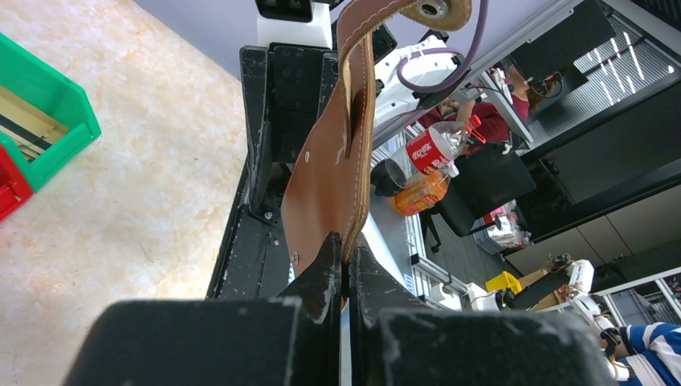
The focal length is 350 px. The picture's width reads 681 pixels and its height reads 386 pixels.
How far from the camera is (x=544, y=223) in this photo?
431.1 cm

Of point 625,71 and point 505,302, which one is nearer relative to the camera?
point 505,302

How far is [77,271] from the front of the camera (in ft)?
1.28

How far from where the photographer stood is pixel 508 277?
11.463ft

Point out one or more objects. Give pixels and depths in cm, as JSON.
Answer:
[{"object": "green bin", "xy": [48, 121], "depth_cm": 43.1}]

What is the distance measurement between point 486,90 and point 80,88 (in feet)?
3.35

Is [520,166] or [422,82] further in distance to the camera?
[520,166]

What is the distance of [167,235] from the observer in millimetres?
489

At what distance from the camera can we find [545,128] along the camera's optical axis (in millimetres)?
4657

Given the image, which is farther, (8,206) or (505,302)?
(505,302)

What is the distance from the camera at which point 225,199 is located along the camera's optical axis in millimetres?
597

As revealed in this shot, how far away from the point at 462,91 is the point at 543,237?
3.86m

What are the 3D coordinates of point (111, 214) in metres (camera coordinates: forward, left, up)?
(0.446, 0.305, -0.028)

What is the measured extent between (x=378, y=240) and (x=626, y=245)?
4337mm

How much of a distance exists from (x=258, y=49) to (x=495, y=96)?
38.41 inches

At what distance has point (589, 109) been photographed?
4.37 meters

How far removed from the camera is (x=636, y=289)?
3401 mm

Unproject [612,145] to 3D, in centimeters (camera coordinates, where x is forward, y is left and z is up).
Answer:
(410.6, -318.7, 57.2)
